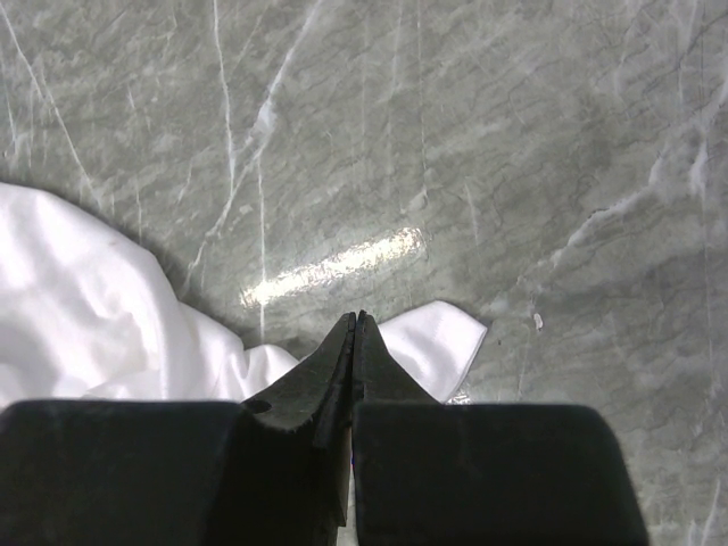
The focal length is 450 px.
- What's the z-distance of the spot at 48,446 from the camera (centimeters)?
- Around 3.2cm.
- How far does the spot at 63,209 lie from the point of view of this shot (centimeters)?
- I'd estimate 30.8cm.
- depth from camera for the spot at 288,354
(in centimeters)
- Somewhere near 24.9cm.
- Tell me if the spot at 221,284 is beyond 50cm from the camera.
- No
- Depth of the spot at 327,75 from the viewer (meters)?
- The depth is 0.243m.
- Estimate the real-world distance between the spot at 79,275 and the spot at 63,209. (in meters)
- They're about 0.052m apart.
